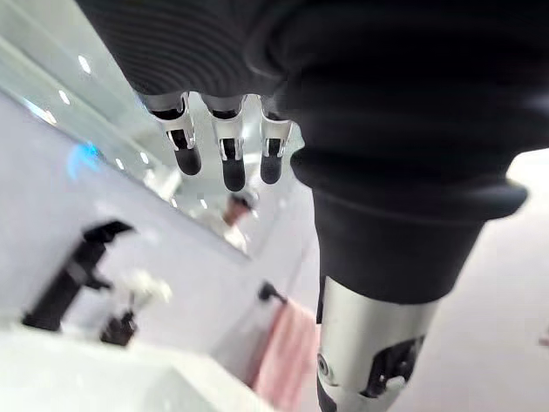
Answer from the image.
<question>what is distance of the surface at x=441, y=319 to the camera
Give it in cm. Round it.</question>
<answer>Around 94cm</answer>
<question>Depth estimate for the surface at x=376, y=392, please. Give it in cm. Round it.</question>
<answer>Around 9cm</answer>
<question>Give me the range from the camera to the surface at x=494, y=328. Give it in cm. Round it.</question>
<answer>Around 84cm</answer>
<question>From this vantage point, how far off is the surface at x=264, y=367? Give it in cm. Round it.</question>
<answer>Around 78cm</answer>
<question>For the surface at x=179, y=108 and the surface at x=187, y=70, which is farther from the camera?</question>
<answer>The surface at x=179, y=108</answer>
<question>So how far away from us is the surface at x=397, y=86 in this picture? Give it in cm. Round it.</question>
<answer>Around 5cm</answer>
<question>Tell me how far it is between the surface at x=376, y=392 and the surface at x=494, y=328. Give it in cm. Round it.</question>
<answer>Around 109cm</answer>
<question>So how far is the surface at x=397, y=86 from the surface at x=441, y=319? Give it in cm. Round it.</question>
<answer>Around 116cm</answer>
